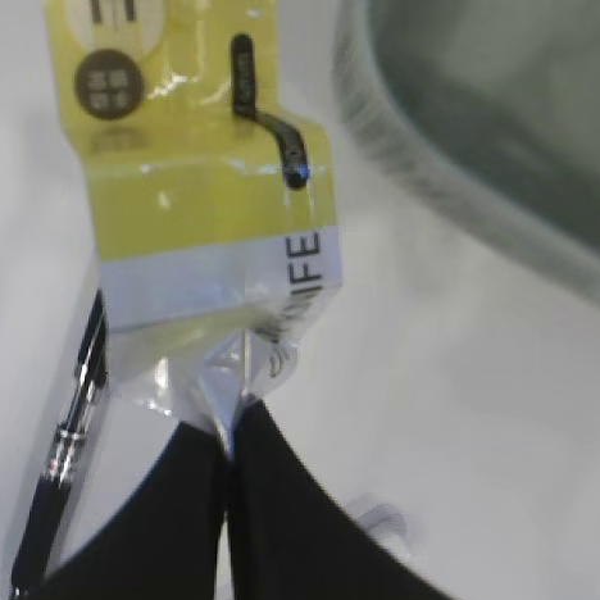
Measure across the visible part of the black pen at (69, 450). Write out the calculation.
Physical span ≈ 1.1 cm
Endpoints: (52, 445), (81, 454)
Apparent span = √((81 − 52)² + (454 − 445)²) = 30 px
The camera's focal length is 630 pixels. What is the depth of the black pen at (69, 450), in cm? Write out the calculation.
Depth = focal length × physical span / apparent span = 630 × 1.1 / 30 = 23.1 cm
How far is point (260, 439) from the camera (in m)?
0.098
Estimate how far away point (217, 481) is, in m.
0.094
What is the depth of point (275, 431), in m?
0.101
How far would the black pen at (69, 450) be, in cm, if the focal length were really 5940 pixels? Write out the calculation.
Depth = focal length × physical span / apparent span = 5940 × 1.1 / 30 = 217.8 cm
